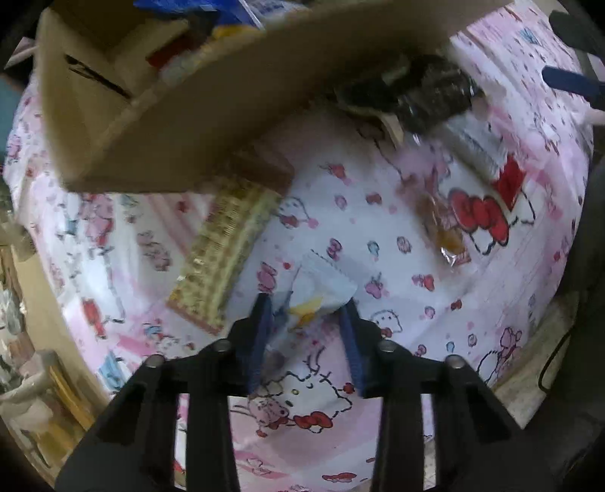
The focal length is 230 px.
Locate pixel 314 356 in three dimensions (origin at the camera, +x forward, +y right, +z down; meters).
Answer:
(0.121, 0.006, 0.065)

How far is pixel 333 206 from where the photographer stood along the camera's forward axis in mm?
124

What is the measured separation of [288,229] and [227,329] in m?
0.067

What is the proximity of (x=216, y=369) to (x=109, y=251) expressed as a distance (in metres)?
0.125

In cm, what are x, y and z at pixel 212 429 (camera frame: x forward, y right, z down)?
(4.3, -2.4, 4.9)

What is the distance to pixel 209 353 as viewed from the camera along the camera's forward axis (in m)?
0.074

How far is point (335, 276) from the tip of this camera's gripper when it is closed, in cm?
3.2

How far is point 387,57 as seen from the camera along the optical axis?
3.90 inches

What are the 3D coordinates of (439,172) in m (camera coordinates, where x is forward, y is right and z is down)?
(0.124, 0.085, -0.044)

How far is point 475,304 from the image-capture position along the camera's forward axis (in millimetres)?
116

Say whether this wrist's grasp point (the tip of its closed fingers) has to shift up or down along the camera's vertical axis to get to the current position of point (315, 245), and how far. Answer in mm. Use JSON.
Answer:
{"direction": "up", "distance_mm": 33}

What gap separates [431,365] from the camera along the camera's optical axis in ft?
0.220

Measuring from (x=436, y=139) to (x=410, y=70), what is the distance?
0.050 metres

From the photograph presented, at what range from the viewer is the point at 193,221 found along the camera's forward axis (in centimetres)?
12.4

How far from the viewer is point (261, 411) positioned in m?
0.120

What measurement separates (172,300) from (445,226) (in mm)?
166

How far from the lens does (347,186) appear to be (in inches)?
4.90

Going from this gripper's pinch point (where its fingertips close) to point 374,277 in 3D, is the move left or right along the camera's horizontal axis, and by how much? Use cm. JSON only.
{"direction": "right", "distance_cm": 3.9}

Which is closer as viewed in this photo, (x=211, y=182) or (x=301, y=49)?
(x=301, y=49)

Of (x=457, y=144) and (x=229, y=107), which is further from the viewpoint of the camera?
(x=457, y=144)

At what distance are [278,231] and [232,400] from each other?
4.48 inches

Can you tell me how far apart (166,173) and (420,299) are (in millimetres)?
141

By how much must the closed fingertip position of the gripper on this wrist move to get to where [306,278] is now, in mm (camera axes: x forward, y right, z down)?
(-21, 1, -18)

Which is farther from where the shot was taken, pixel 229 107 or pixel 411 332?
pixel 411 332

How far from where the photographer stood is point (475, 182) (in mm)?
122
